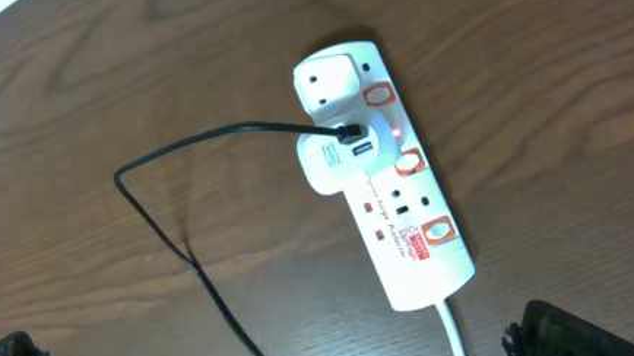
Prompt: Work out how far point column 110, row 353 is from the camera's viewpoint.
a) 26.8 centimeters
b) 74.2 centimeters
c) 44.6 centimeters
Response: c

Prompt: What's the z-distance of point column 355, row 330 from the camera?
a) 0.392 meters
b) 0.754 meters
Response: a

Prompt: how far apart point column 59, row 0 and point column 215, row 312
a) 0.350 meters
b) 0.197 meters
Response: a

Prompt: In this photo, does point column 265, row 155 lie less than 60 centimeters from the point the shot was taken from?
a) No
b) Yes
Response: b

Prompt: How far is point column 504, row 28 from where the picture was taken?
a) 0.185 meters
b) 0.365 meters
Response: b

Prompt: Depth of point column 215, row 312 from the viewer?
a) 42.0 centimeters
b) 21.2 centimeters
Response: a

